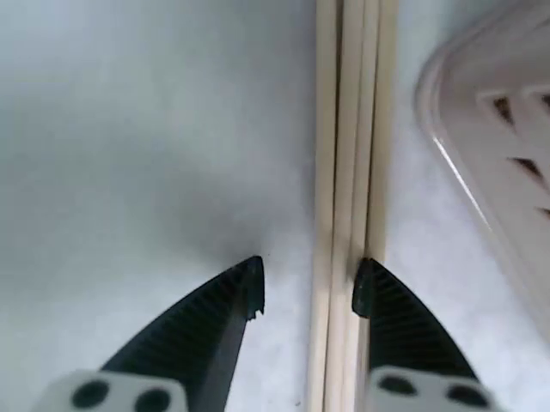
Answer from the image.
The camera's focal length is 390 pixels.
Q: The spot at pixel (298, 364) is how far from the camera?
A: ~15.5 centimeters
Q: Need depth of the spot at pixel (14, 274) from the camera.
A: ~12.9 centimeters
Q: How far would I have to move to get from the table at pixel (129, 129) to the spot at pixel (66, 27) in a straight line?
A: ~3.4 centimeters
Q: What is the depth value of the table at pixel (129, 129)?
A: ~12.7 centimeters
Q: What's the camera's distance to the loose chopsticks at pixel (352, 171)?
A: ~13.7 centimeters
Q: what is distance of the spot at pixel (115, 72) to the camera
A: ~12.3 centimeters
